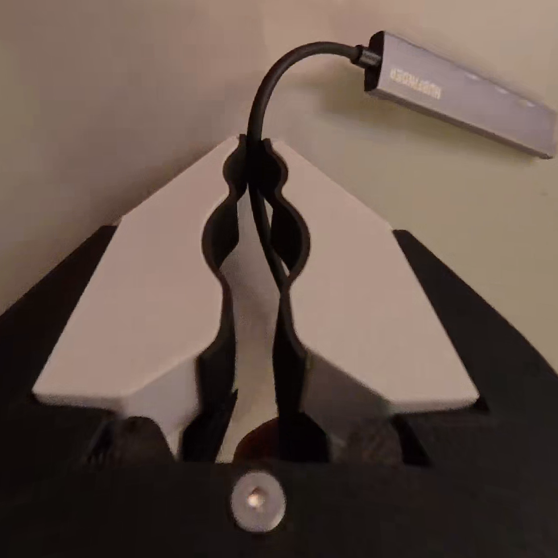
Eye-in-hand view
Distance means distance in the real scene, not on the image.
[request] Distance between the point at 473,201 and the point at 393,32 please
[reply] ~0.079 m.
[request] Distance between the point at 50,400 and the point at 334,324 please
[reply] ~0.043 m.
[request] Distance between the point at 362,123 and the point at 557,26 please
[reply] ~0.118 m.
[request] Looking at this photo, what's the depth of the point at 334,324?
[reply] ~0.078 m.
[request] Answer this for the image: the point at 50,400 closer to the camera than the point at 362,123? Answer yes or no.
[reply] Yes.
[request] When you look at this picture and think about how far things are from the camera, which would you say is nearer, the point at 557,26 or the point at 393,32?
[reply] The point at 393,32.
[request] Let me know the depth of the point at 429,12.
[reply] ~0.174 m.
